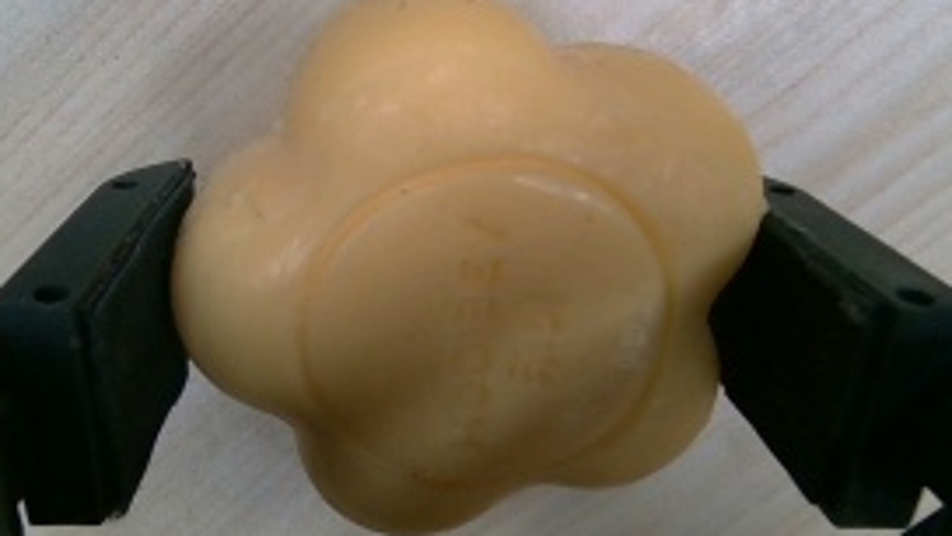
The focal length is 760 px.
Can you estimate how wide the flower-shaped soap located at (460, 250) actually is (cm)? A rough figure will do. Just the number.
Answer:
6
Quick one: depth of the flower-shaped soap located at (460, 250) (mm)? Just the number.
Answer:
74
